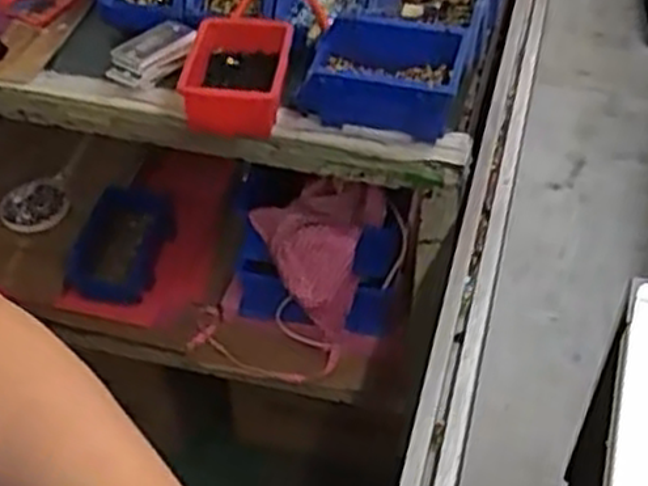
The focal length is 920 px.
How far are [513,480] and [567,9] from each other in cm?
72.3

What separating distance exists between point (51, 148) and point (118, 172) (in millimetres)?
123

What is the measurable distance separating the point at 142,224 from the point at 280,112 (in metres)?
0.461

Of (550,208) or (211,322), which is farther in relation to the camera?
(211,322)

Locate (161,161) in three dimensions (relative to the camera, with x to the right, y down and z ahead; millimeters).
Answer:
(-248, -124, 1407)

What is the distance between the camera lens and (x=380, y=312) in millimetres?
1139

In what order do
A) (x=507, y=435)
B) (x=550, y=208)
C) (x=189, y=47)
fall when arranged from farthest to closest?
1. (x=189, y=47)
2. (x=550, y=208)
3. (x=507, y=435)

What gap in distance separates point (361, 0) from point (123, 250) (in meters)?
0.528

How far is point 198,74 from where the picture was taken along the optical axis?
989mm

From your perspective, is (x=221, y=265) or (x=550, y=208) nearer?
(x=550, y=208)

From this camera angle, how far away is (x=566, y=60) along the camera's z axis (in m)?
1.106

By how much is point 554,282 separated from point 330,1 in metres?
0.439

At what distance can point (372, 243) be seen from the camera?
1.108 m

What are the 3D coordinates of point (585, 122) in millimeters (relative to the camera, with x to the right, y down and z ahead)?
(284, -131, 995)

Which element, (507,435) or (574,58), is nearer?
(507,435)

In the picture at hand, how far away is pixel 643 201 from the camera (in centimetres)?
89.4

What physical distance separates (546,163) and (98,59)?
1.605 ft

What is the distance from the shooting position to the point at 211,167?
4.502ft

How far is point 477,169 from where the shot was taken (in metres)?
0.919

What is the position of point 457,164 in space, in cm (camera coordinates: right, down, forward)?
(13.0, -7.7, 89.5)

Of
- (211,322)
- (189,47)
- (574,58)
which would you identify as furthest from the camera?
(211,322)

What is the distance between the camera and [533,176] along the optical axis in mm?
926

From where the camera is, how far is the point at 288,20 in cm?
103.2
